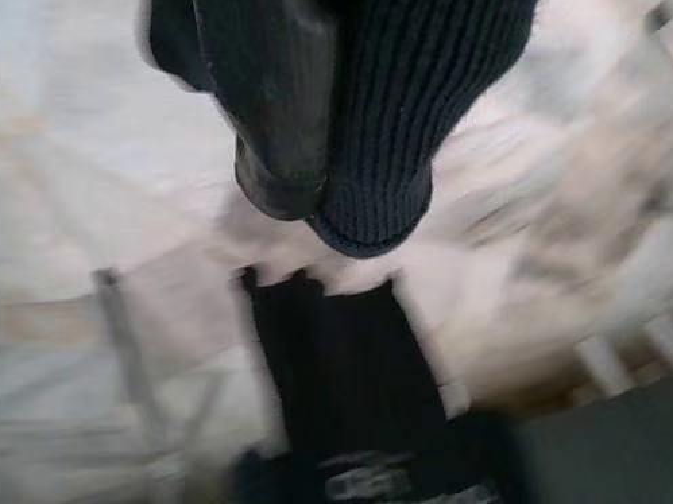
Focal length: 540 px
Q: What depth would a depth sensor at the camera report for the dark knit cloth located at (x=422, y=86)?
A: 0.073 m
Q: whether point (x=112, y=147) is farther from the viewer than point (x=142, y=259)
A: no
Q: Seen from the camera, which is farther off, point (x=474, y=458) or point (x=239, y=228)?
A: point (x=239, y=228)
Q: What is the depth value of point (x=507, y=169)?
A: 1.020 m
